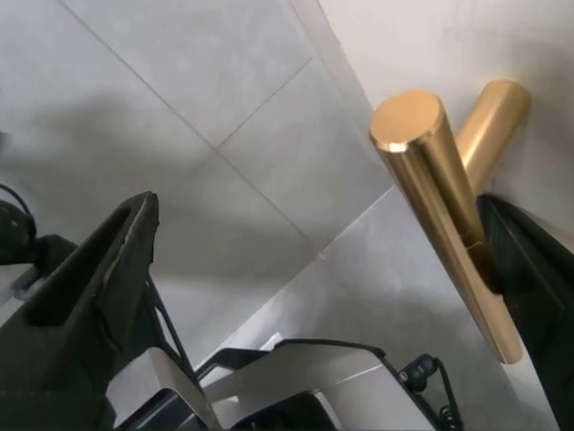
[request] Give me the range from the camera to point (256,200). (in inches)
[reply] About 26.5 in from the camera.
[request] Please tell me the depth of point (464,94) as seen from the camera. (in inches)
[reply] 11.8 in, roughly.
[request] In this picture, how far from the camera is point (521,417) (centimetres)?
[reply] Around 59.9 cm.
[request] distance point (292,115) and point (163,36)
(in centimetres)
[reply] My estimate is 20.4 cm.
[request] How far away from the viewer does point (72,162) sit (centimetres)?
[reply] Approximately 53.7 cm.
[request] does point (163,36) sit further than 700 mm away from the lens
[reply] No.
